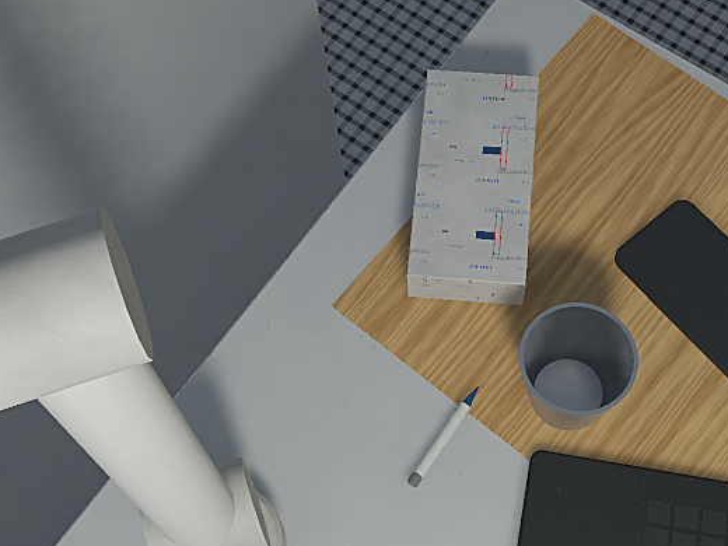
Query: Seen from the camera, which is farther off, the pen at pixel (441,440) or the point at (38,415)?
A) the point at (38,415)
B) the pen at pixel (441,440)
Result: A
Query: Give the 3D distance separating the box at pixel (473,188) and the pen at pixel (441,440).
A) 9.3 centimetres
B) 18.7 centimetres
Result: B
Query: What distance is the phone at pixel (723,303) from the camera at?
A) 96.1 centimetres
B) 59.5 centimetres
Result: A
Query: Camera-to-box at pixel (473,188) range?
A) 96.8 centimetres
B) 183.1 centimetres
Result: A
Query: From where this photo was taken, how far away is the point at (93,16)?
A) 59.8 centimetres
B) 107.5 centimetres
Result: B
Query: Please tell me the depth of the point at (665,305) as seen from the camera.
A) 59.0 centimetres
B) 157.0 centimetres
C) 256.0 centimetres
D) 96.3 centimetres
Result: D
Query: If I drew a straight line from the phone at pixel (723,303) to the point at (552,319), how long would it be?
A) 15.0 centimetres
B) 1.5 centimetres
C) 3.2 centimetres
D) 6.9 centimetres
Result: A
